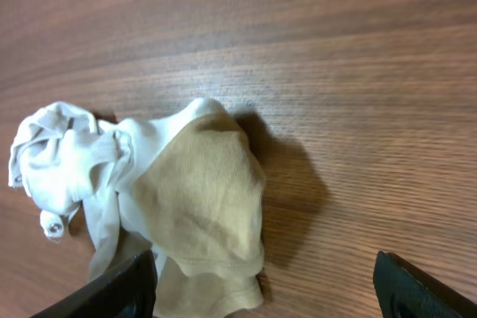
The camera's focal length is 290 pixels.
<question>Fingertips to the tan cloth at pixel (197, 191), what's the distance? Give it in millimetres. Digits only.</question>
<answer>76</answer>
